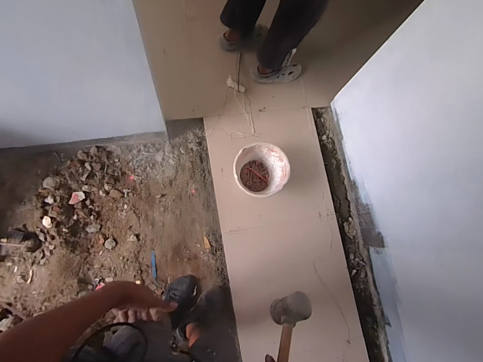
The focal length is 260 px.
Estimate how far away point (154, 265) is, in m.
1.23
